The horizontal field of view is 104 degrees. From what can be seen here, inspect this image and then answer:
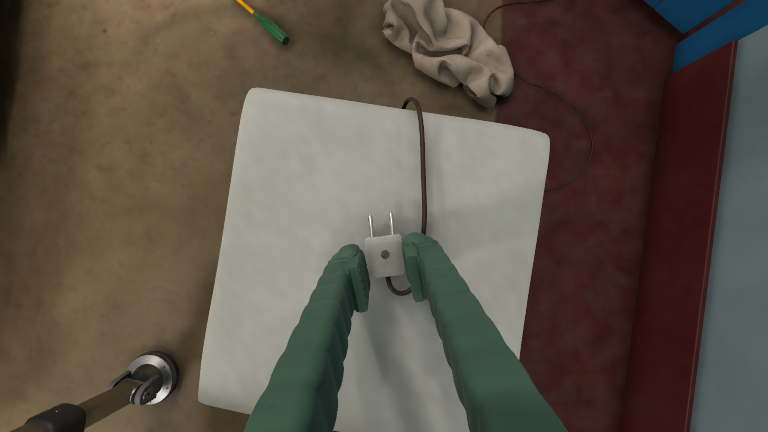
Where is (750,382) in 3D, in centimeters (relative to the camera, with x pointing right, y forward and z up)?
(47.6, 39.4, -21.6)

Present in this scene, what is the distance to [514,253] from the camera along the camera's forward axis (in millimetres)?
263

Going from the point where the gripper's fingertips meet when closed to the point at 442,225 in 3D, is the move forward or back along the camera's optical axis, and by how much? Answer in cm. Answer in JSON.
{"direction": "forward", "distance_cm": 4.0}

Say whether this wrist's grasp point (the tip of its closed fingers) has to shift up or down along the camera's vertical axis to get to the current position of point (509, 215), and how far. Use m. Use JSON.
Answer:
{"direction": "up", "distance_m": 0.039}

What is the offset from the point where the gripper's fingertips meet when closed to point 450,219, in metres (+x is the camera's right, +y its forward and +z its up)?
(0.058, 0.040, 0.035)

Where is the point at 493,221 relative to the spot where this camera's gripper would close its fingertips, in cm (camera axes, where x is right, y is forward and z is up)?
(9.4, 3.5, 3.3)

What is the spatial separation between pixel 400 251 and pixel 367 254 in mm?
25

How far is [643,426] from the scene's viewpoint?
525mm

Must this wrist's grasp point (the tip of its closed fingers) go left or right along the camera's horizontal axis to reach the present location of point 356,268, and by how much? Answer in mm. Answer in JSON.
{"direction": "left", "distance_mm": 19}

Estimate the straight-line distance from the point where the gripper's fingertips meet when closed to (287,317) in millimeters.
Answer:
109

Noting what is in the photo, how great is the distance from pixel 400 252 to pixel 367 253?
2.5 centimetres

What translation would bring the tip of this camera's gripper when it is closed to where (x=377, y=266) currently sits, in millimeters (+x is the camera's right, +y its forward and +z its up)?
(-6, 2, 0)

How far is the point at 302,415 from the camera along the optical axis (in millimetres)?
86

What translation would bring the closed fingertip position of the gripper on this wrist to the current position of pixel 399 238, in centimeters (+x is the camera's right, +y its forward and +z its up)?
(1.0, 0.2, 2.1)

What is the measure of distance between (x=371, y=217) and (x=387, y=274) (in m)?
0.05

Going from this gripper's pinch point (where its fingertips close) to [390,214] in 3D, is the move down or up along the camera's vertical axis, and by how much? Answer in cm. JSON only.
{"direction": "up", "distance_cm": 3.9}

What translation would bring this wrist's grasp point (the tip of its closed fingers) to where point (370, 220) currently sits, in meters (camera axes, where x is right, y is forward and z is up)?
(-0.012, 0.007, 0.035)

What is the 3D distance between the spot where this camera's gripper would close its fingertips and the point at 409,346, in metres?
0.09

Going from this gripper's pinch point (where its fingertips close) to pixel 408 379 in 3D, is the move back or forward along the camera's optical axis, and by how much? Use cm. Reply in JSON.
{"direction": "forward", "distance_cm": 3.0}

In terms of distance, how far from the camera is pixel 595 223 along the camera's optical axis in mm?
586
